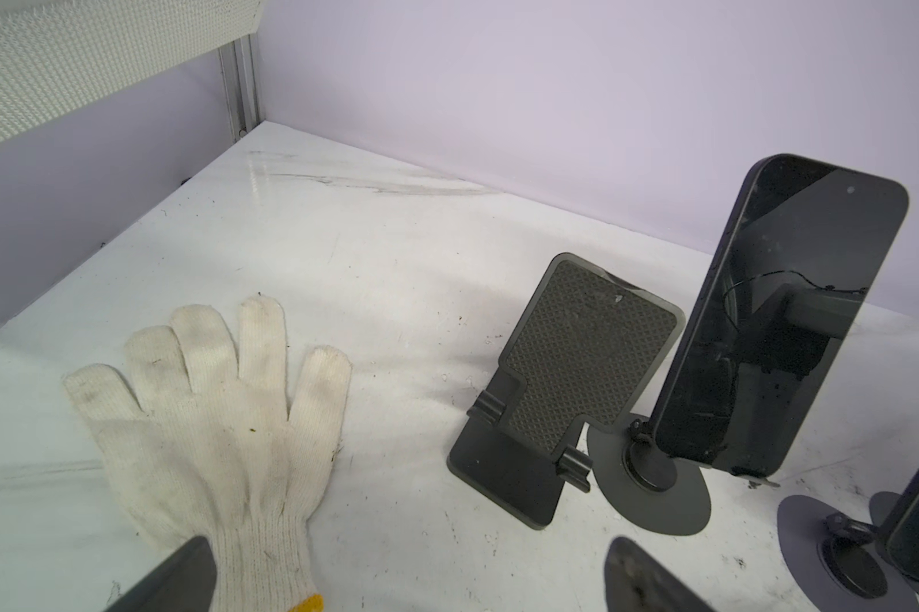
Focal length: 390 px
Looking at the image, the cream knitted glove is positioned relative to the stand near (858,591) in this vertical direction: up.
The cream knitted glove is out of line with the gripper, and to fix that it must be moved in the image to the right.
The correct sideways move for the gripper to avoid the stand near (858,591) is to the left.
